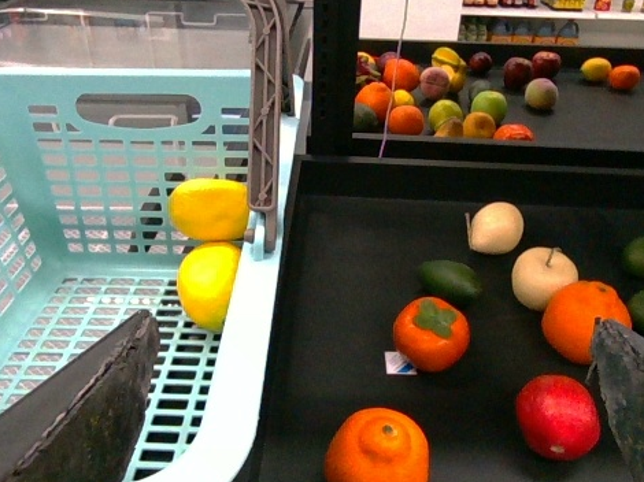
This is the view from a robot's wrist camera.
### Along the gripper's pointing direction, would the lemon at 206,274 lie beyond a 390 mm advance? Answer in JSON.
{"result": false}

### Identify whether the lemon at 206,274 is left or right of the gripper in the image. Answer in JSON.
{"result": "left"}

